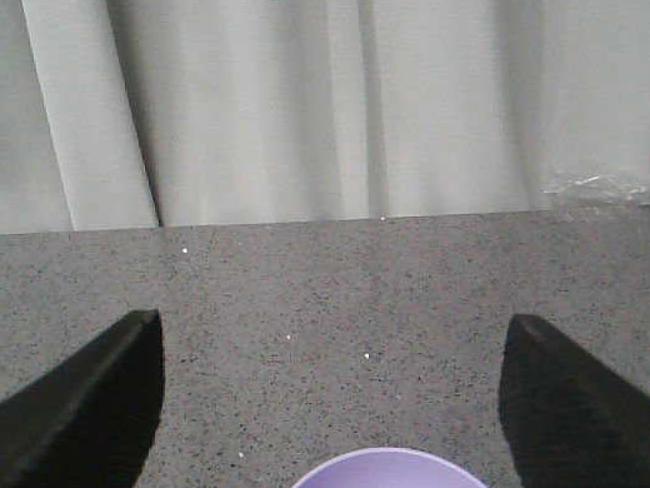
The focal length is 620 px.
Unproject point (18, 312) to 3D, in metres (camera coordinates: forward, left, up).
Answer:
(0.588, 0.283, -0.062)

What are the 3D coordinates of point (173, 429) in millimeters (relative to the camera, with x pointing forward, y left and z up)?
(462, 109, -134)

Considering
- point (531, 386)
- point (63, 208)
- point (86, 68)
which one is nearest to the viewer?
point (531, 386)

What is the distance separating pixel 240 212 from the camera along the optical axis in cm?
70.4

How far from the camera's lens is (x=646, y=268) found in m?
0.589

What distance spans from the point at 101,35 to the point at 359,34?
0.247 metres

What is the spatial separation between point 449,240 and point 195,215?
0.936 feet

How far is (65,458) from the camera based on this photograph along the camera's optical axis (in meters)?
0.081

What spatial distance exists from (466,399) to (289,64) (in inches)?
14.22

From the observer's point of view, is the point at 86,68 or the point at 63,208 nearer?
the point at 86,68

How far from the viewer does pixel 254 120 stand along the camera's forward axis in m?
0.649

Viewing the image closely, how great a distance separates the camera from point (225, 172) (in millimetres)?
684

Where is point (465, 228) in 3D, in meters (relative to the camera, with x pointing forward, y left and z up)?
(0.669, -0.152, 0.017)

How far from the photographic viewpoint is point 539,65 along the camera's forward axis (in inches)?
25.16

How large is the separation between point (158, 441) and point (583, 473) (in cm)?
41.1

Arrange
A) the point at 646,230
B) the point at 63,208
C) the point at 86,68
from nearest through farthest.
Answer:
the point at 86,68
the point at 646,230
the point at 63,208

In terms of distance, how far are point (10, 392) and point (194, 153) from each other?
0.965 feet

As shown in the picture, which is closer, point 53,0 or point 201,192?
point 53,0

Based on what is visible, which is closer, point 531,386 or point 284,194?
point 531,386

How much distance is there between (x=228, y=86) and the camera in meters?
0.637

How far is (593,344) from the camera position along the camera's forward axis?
507 millimetres

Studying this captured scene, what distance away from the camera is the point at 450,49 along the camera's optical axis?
60.4cm

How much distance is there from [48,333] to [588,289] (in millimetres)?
484
